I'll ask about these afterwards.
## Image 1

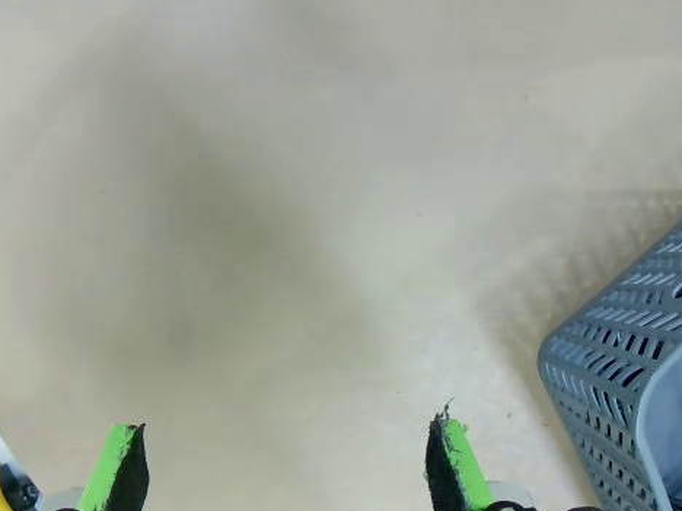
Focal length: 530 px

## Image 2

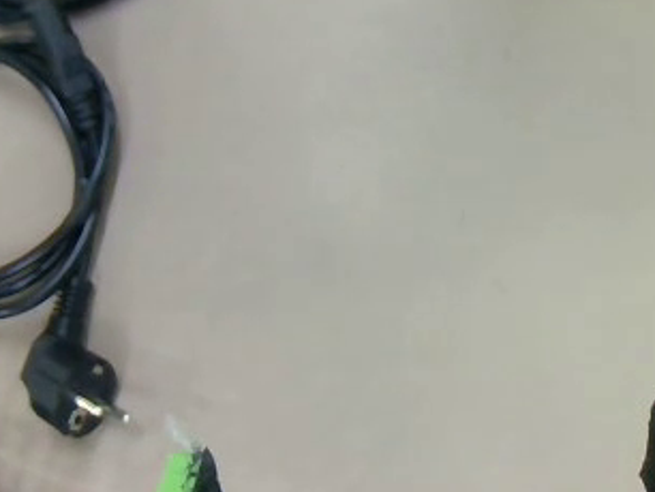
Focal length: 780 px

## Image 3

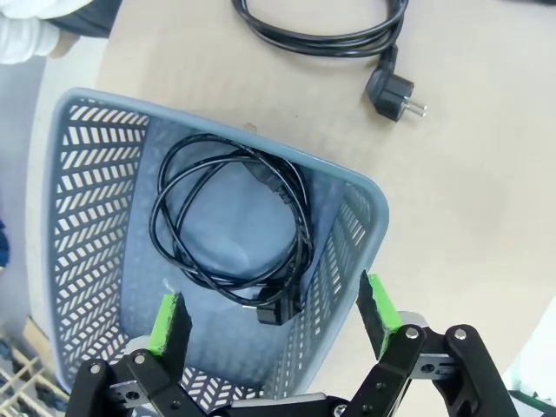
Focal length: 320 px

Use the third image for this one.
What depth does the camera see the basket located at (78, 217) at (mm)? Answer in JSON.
{"estimate_mm": 231}
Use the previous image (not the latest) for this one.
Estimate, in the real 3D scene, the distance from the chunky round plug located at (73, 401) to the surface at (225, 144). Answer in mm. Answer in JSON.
{"estimate_mm": 130}
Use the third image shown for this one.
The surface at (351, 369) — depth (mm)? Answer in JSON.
{"estimate_mm": 331}
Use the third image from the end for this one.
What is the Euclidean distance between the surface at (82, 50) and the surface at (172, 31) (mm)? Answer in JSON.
{"estimate_mm": 59}
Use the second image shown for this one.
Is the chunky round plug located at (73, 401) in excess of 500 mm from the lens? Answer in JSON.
{"estimate": false}
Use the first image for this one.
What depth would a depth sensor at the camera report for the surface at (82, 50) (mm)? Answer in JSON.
{"estimate_mm": 281}
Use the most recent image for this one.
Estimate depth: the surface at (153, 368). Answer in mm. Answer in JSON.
{"estimate_mm": 85}
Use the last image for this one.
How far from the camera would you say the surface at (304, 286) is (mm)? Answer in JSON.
{"estimate_mm": 307}
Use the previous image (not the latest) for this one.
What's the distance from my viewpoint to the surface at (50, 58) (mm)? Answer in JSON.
{"estimate_mm": 331}
